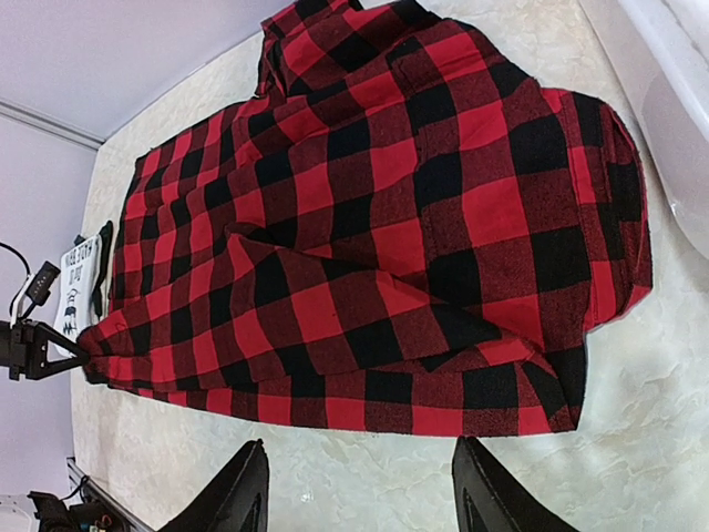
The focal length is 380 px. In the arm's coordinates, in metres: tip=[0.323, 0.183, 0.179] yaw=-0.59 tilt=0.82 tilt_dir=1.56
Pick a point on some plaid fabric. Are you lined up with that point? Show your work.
Plaid fabric: pixel (388, 244)
Going straight down, the gripper lands at: (485, 390)
Offset right in the picture ≈ -0.066 m
Offset up in the picture ≈ 0.109 m
Picture right, in the arm's axes = (cos(yaw), sin(yaw)) = (cos(-0.59), sin(-0.59)) = (0.831, -0.556)
Picture up, in the arm's axes = (-sin(yaw), cos(yaw)) = (0.556, 0.831)
Move = offset right * picture right + offset up * picture up = -0.066 * (0.831, -0.556) + 0.109 * (0.556, 0.831) = (0.006, 0.127) m
New position = tip + move = (0.323, 0.183) + (0.006, 0.127) = (0.329, 0.310) m
Distance to move = sqrt(0.006^2 + 0.127^2) = 0.127 m
Lined up (within 0.02 m)? 0.127 >= 0.02, so no
